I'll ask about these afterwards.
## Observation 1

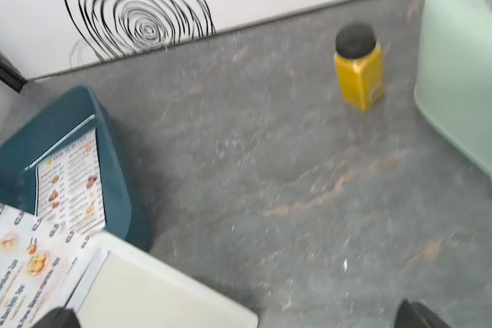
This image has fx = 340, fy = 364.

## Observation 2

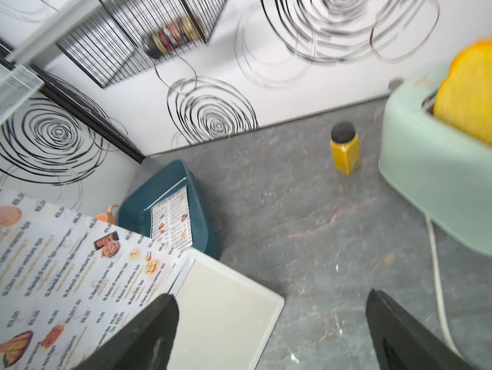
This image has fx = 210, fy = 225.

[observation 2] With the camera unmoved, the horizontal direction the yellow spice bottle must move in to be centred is left.
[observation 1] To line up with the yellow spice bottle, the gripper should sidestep right.
